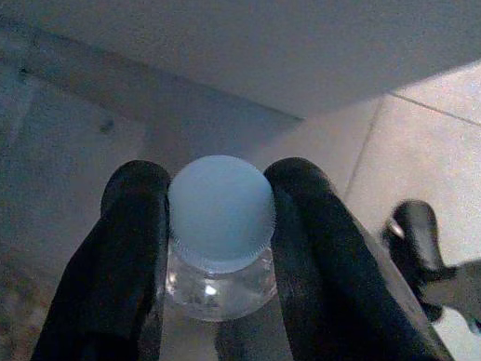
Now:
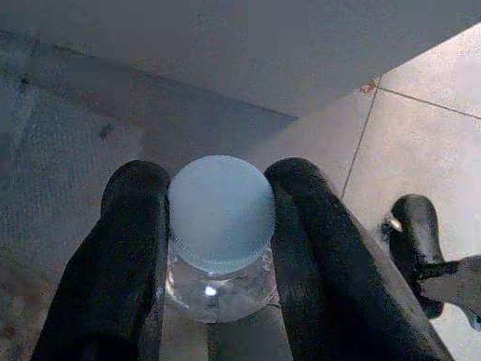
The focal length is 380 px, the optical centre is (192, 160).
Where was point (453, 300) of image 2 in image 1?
[452, 304]
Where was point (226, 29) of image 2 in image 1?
[247, 31]
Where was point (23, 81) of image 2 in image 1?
[23, 70]
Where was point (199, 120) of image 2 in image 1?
[203, 118]
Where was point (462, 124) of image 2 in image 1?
[467, 130]
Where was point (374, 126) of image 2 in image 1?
[379, 129]
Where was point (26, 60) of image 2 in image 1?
[25, 50]
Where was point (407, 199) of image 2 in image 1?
[408, 204]
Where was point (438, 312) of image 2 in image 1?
[437, 315]
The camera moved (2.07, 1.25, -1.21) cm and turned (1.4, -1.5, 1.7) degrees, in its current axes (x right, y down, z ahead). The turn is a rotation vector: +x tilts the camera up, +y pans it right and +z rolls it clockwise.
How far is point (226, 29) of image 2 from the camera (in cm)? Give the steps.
Match in image 1: (247, 31)
Lens distortion: small
Corrected for the turn = (247, 31) rotated by (-1.4, 1.5, -1.7) degrees = (253, 39)
Disparity in x = 253 - 226 = 27 px
Pixels from centre = 253 - 192 = 61 px
Depth = (focal length * move right - pixels from centre * move ahead) / disparity = (380 * 2.07 - 61 * (-1.21)) / 27 = (786.6 - (-73.81)) / 27 = 860.41 / 27 = 31.9 cm
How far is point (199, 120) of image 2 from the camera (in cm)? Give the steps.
Match in image 1: (203, 118)
Lens distortion: small
Corrected for the turn = (203, 118) rotated by (-1.4, 1.5, -1.7) degrees = (212, 127)
Disparity in x = 212 - 199 = 13 px
Pixels from centre = 212 - 192 = 20 px
Depth = (focal length * move right - pixels from centre * move ahead) / disparity = (380 * 2.07 - 20 * (-1.21)) / 13 = (786.6 - (-24.2)) / 13 = 810.8 / 13 = 62.4 cm
